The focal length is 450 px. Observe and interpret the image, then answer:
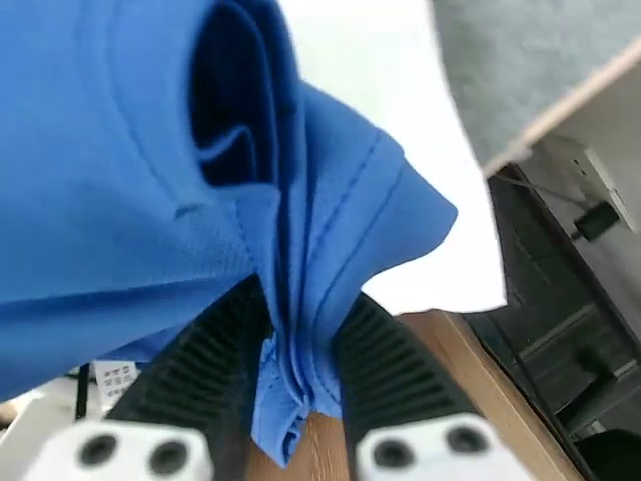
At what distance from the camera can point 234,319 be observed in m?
0.108

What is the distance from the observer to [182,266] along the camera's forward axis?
0.131m

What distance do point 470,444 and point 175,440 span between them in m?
0.049

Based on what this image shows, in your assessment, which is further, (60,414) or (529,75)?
(60,414)

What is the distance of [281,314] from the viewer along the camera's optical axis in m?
0.116

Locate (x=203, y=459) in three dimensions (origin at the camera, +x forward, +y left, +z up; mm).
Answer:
(73, 18, -36)

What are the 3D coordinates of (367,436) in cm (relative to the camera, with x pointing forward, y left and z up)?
(7.8, -0.9, -3.4)

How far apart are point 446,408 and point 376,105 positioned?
13.9 centimetres

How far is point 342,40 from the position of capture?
0.185 metres

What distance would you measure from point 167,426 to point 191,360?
17 mm

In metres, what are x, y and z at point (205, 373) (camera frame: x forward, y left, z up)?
(0.090, 0.022, -0.027)

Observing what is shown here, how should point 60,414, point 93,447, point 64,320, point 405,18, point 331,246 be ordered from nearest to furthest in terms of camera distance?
1. point 93,447
2. point 331,246
3. point 64,320
4. point 405,18
5. point 60,414

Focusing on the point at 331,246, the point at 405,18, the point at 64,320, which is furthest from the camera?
the point at 405,18

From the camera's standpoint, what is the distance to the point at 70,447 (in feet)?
0.236

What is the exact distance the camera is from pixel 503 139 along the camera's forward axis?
0.199 meters

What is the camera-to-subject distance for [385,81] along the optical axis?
0.190 meters

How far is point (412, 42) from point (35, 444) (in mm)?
288

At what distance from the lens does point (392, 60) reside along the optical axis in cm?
18.9

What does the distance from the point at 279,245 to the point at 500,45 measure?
148mm

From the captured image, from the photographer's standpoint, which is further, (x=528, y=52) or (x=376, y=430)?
(x=528, y=52)

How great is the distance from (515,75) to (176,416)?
0.188 m

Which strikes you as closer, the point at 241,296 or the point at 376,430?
the point at 376,430

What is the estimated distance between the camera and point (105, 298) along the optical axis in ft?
0.475
